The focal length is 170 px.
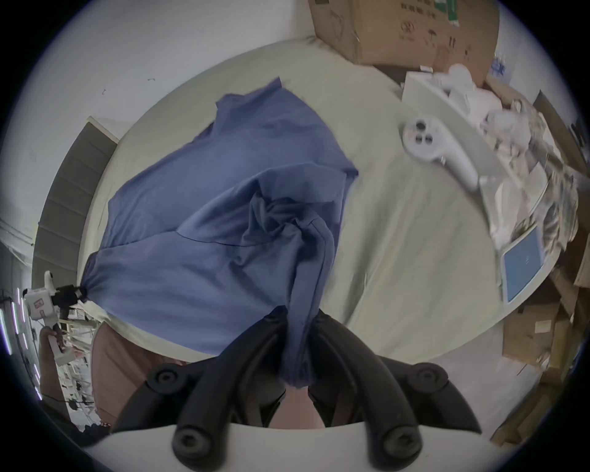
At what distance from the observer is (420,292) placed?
0.462 feet

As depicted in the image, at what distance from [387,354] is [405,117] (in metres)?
0.34

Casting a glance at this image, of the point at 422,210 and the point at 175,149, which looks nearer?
the point at 422,210

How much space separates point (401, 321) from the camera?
0.455 feet

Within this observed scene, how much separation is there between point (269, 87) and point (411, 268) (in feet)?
1.36

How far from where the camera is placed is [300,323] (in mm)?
85

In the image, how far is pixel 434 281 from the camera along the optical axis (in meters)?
0.14

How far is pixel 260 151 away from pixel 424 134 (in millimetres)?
231

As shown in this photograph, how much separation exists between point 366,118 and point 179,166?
0.34 m

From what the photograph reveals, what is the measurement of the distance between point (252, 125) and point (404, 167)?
0.807 feet

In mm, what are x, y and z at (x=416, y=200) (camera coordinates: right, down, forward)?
(140, -41, 167)

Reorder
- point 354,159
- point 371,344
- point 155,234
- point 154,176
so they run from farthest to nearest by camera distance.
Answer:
point 154,176 → point 155,234 → point 354,159 → point 371,344

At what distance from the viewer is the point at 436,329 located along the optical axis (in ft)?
0.41

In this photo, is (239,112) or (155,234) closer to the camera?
(155,234)

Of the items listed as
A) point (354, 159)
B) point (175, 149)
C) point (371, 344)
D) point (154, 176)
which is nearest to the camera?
point (371, 344)

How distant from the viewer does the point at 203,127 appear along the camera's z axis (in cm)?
30.2

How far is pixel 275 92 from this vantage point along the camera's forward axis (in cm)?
27.6

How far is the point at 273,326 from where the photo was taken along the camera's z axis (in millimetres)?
79

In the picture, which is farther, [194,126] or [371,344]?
[194,126]

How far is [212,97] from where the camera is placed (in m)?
0.36

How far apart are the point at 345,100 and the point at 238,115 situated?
7.94 inches

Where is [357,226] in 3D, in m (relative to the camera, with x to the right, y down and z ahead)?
(0.066, -0.011, 0.175)

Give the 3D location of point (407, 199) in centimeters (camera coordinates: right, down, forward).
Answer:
(12.9, -4.2, 17.0)
